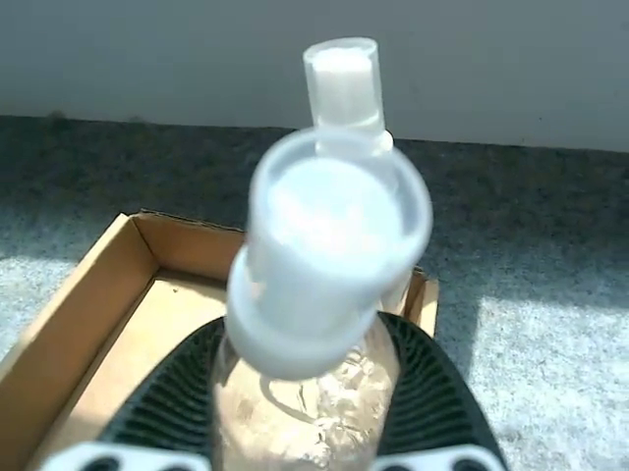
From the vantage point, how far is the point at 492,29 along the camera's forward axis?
0.829 feet

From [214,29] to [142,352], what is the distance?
0.193 metres

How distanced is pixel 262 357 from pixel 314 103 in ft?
0.201

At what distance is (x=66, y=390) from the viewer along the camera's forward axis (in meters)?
0.193

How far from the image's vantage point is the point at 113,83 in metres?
0.310

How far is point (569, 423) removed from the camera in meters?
0.188

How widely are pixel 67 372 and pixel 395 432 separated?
0.542ft

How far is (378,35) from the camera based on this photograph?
0.263 m

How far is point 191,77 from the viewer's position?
0.299 m

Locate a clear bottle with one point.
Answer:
[295,412]

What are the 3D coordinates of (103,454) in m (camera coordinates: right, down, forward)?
(-0.035, 0.035, 0.070)

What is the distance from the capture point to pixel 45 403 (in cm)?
18.2

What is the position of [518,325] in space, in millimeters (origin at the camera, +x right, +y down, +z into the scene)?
(95, 44, 219)

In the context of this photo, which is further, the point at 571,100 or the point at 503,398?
the point at 571,100

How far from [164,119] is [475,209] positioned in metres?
0.228

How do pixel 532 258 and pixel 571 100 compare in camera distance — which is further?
pixel 571 100

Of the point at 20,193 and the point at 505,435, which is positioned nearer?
the point at 505,435

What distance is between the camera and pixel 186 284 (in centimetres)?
23.4
